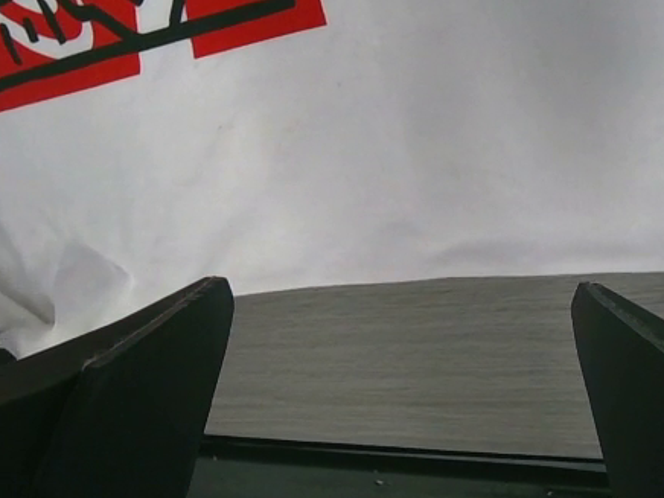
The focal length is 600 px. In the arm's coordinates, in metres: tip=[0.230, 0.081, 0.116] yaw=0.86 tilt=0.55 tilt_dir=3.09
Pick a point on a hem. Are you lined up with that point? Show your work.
Hem: at (559, 268)
Going straight down, the gripper lands at: (492, 157)
Offset right in the picture: about 0.030 m
Offset up in the picture: about -0.045 m
Picture right, in the arm's axes = (cos(yaw), sin(yaw)) = (cos(0.86), sin(0.86)) = (0.652, 0.758)
Picture up, in the arm's axes = (-sin(yaw), cos(yaw)) = (-0.758, 0.652)
Move = offset right * picture right + offset up * picture up = 0.030 * (0.652, 0.758) + (-0.045) * (-0.758, 0.652) = (0.054, -0.007) m
Target = tip + move = (0.230, 0.081) + (0.054, -0.007) = (0.284, 0.074) m
Length of the move = sqrt(0.054^2 + (-0.007)^2) = 0.054 m
Lined up (within 0.02 m)? 0.054 >= 0.02, so no
